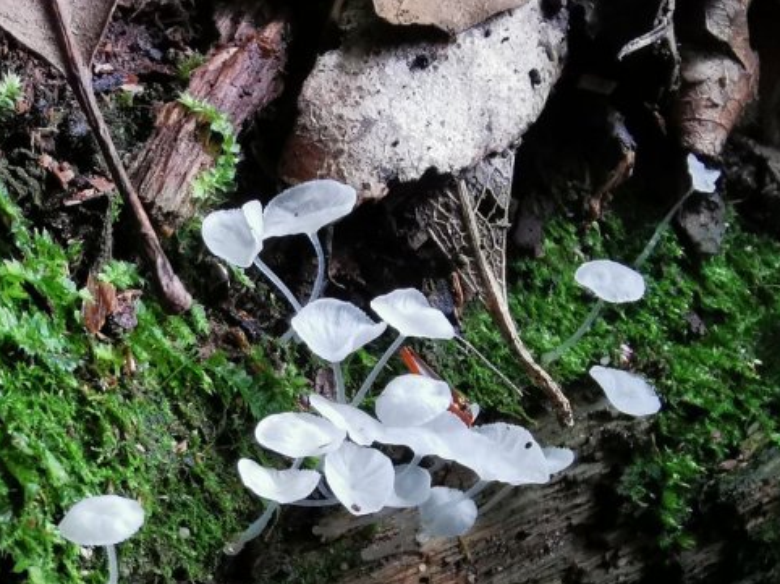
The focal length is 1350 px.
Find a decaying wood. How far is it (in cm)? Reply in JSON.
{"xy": [193, 133], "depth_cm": 17.7}
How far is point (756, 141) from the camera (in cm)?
23.9
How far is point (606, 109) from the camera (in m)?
0.211
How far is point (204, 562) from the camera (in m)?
0.168
